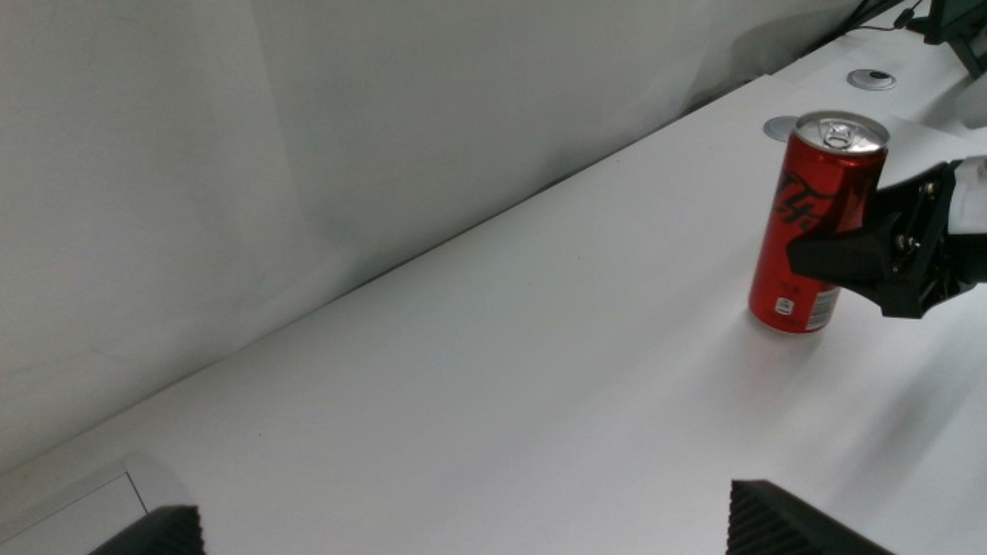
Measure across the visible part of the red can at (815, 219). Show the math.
Actual size ≈ 14.3 cm
Edges: (784, 330), (846, 113)
Apparent size = √((846 − 784)² + (330 − 113)²) = 226 px
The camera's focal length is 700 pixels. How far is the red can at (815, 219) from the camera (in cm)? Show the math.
Depth = focal length × actual size / apparent size = 700 × 14.3 / 226 = 44.3 cm
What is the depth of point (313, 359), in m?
0.50
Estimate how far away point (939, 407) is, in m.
0.42
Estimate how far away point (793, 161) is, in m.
0.41
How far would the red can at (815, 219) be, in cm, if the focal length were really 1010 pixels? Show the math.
Depth = focal length × actual size / apparent size = 1010 × 14.3 / 226 = 63.9 cm
